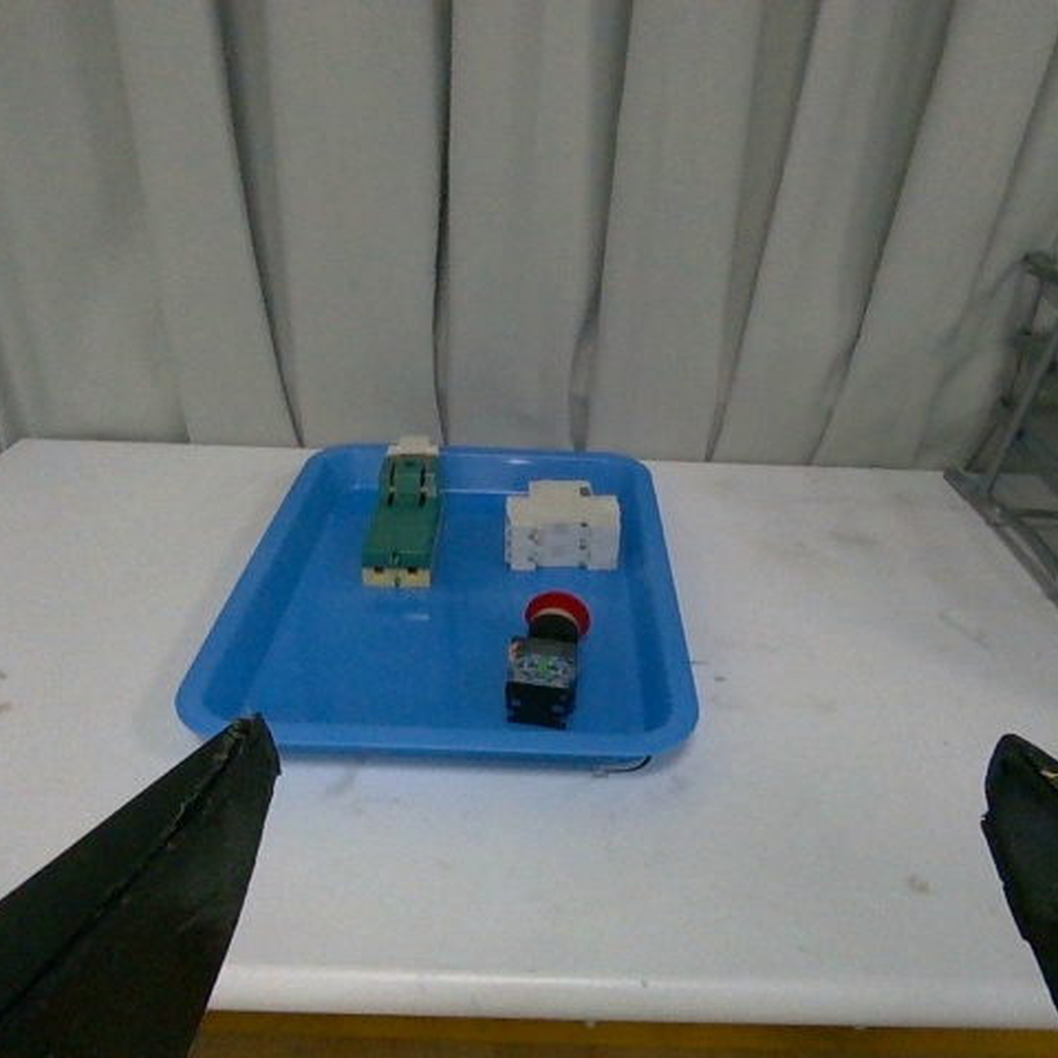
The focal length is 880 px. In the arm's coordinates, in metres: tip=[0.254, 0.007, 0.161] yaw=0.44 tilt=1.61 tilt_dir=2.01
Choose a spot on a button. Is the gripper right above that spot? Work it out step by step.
Button: at (547, 660)
Where the gripper would land: below the picture
Offset right in the picture ~ 0.006 m
Offset up in the picture ~ 0.308 m
Picture right, in the arm's axes = (cos(yaw), sin(yaw)) = (cos(0.44), sin(0.44)) = (0.905, 0.426)
Picture up, in the arm's axes = (-sin(yaw), cos(yaw)) = (-0.426, 0.905)
Move = offset right * picture right + offset up * picture up = 0.006 * (0.905, 0.426) + 0.308 * (-0.426, 0.905) = (-0.126, 0.281) m
Target = tip + move = (0.254, 0.007) + (-0.126, 0.281) = (0.128, 0.288) m
Length of the move = sqrt((-0.126)**2 + 0.281**2) = 0.308 m
Lined up (within 0.02 m)? 0.308 >= 0.02, so no
